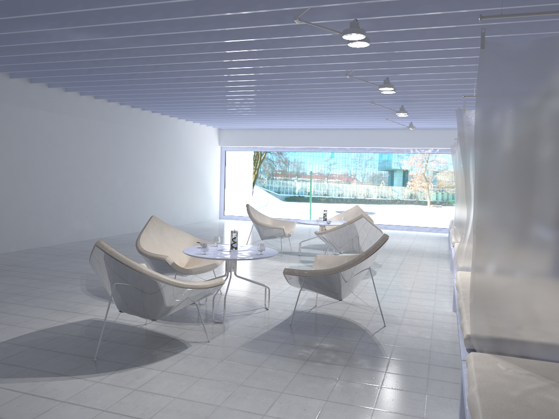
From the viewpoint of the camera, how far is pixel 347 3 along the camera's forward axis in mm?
3504

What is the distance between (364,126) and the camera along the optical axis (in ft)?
37.6

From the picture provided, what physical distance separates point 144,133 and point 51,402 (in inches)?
315

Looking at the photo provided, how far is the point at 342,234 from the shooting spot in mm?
6232

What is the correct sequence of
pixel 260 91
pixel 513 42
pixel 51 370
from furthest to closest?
pixel 260 91 → pixel 513 42 → pixel 51 370

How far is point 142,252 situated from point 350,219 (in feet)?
15.6

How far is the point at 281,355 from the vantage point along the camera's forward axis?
3.22 meters

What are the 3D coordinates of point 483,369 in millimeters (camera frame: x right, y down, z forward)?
(857, 674, 2035)

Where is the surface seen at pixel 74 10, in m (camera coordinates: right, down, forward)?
(-1.63, -1.58, 3.85)

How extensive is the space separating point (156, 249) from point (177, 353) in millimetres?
1741

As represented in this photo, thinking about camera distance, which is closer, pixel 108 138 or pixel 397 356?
pixel 397 356

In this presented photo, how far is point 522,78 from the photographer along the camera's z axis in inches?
88.5

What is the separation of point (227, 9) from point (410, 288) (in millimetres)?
3466

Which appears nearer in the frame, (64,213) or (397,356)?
(397,356)

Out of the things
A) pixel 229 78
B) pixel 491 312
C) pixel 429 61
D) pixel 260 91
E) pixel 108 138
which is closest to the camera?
pixel 491 312

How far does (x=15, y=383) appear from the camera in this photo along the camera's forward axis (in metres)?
2.67

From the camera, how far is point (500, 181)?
2305 mm

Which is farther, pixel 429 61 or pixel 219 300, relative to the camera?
pixel 429 61

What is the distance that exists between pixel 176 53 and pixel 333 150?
24.7ft

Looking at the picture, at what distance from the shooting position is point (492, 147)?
2.30 metres

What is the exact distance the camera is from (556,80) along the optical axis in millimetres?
2225

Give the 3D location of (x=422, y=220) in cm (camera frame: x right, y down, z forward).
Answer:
(390, 31, 1322)

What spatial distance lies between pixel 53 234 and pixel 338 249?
4.58 m
